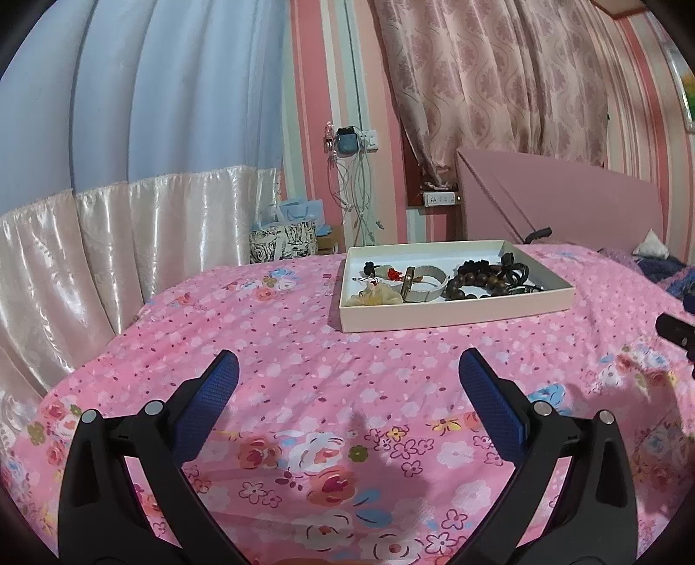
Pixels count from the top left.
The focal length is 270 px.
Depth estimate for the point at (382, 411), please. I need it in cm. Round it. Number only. 19
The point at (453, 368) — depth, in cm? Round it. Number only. 23
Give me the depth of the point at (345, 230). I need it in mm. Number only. 1197
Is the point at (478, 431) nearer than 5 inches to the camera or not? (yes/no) No.
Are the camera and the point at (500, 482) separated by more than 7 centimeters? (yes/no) Yes.
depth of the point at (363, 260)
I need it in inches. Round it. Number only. 20
